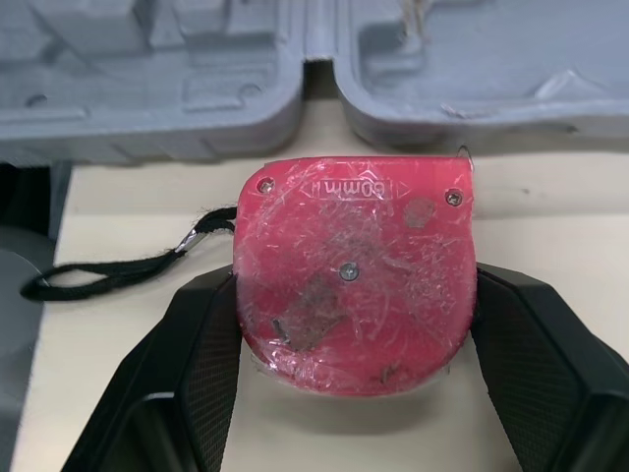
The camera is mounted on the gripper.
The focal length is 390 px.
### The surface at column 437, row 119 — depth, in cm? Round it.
Somewhere near 9 cm.

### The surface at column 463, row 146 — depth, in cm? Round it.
Somewhere near 11 cm.

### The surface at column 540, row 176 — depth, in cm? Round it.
Somewhere near 12 cm.

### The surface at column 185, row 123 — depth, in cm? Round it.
Somewhere near 10 cm.

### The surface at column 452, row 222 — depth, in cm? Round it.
Somewhere near 9 cm.

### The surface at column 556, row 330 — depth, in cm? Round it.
Somewhere near 6 cm.

